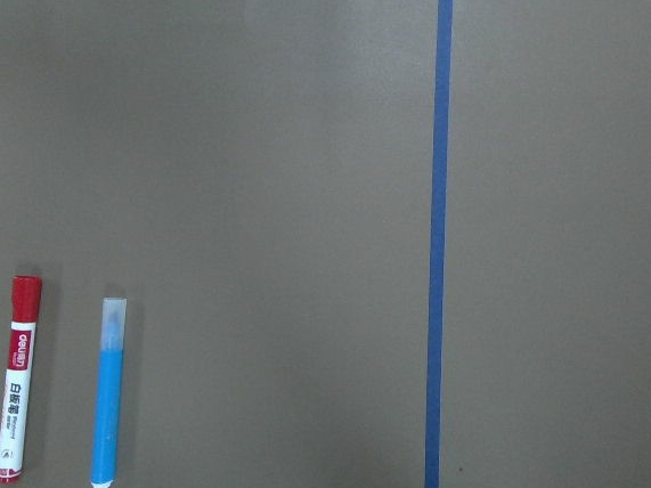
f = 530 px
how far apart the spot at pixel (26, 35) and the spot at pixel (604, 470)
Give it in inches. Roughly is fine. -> 20
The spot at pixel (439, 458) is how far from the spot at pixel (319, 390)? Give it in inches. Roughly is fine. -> 4
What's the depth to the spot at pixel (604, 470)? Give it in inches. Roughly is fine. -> 15
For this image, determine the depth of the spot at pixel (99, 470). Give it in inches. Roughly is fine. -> 14
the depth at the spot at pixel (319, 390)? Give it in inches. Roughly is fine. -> 15
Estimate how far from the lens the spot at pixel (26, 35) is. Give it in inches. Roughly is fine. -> 15
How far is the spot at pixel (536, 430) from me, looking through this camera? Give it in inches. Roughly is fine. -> 15
